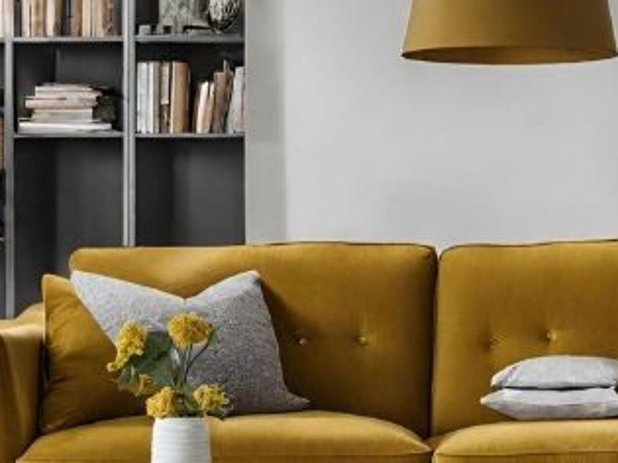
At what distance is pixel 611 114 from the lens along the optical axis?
5.32m

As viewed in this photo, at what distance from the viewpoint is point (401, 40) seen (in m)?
5.40

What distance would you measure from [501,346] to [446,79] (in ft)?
2.99

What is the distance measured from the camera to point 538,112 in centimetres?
534

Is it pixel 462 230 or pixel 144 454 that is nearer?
pixel 144 454

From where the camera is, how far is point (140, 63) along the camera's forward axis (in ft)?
18.0

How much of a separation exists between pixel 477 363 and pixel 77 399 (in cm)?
104

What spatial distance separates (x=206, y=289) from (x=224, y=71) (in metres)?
0.86

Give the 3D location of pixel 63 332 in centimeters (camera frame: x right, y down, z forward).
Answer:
(-60, 25, 462)

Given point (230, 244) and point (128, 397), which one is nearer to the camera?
point (128, 397)

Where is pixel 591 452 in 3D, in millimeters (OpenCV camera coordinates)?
(627, 489, 4120)

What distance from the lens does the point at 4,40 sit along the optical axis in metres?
5.43

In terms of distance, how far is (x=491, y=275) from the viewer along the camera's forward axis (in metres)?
4.92

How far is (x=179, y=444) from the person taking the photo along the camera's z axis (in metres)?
3.36

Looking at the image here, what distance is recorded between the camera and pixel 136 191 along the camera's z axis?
5.48 metres

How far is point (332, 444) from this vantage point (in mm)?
4219

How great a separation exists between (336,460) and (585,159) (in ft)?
4.97

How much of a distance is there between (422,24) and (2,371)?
1.24 metres

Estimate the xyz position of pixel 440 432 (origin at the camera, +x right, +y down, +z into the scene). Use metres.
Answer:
(0.34, 0.51, 4.77)

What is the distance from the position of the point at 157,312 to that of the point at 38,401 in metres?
0.37
